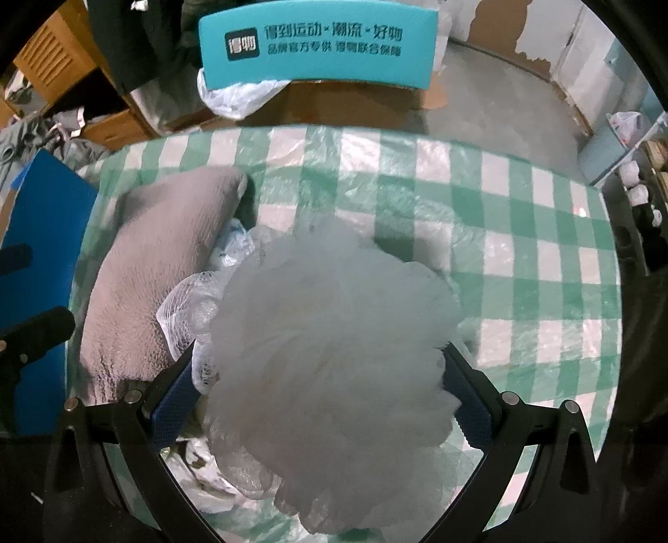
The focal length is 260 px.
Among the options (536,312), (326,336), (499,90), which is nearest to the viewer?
(326,336)

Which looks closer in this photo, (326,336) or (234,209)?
(326,336)

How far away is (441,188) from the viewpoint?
0.18m

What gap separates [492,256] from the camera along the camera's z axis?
17.1 centimetres

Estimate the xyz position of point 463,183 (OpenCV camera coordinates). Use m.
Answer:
(0.113, -0.070, 0.178)

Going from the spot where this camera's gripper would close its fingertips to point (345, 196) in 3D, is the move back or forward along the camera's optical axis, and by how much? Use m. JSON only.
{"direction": "forward", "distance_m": 0.058}

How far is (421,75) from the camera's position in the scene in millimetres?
270

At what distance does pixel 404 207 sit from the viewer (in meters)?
0.18

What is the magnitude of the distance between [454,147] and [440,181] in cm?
3.6

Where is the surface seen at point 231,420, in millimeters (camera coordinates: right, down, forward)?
(-32, 52, 75)

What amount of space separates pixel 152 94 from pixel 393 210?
2.329 feet

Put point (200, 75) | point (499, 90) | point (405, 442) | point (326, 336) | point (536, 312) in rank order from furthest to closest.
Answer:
1. point (499, 90)
2. point (200, 75)
3. point (536, 312)
4. point (326, 336)
5. point (405, 442)

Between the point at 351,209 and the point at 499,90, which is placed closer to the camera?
the point at 351,209

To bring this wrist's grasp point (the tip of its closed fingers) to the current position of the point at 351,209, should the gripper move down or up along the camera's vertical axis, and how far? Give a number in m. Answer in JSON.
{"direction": "up", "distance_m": 0.081}

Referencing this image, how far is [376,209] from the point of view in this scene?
185 millimetres

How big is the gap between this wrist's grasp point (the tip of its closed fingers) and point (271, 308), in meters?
0.05

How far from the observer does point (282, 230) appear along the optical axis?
7.43 inches

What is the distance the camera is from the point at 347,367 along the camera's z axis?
8.0 centimetres

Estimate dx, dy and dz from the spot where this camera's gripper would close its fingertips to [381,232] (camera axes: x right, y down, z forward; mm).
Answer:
(41, -64, 54)

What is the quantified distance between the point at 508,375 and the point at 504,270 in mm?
83

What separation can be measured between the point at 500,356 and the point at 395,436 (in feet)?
0.47

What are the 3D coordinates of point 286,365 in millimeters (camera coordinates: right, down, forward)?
(-12, 32, 81)

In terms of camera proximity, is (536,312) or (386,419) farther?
(536,312)

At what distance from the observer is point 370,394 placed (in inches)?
2.94

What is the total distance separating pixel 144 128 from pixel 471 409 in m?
0.96

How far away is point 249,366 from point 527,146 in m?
1.02

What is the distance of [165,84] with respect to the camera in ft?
1.50
